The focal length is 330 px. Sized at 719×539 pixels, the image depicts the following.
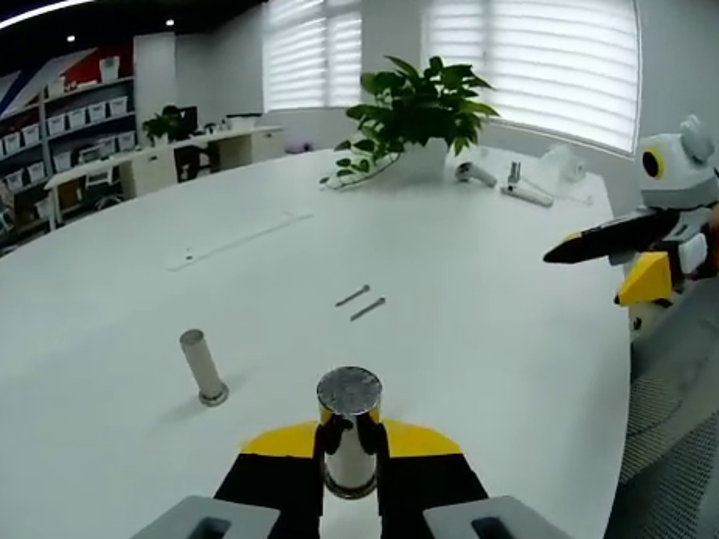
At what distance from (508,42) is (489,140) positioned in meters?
0.812

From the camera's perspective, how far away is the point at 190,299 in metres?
0.363

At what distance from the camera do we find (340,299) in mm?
373

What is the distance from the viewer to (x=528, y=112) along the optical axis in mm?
1957

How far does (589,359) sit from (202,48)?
619.4 cm

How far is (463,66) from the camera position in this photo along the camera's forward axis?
0.703m

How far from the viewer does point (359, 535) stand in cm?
14.8

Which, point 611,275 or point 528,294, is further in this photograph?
point 611,275

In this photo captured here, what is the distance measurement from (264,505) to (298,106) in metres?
4.010

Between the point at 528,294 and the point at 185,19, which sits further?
the point at 185,19

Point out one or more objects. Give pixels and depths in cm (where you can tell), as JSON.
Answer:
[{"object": "silver upright metal pin", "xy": [350, 431], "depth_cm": 9.4}, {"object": "blinded windows", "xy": [525, 31]}]

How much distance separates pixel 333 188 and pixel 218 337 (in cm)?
56.1

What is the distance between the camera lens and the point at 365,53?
8.588ft

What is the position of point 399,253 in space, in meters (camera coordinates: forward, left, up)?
(0.477, -0.059, 0.023)

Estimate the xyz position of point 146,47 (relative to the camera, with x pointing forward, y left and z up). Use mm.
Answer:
(3388, 3201, 3469)

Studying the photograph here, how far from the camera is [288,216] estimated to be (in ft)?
2.005

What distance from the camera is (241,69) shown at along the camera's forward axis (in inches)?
155.10

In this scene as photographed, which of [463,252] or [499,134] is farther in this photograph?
[499,134]
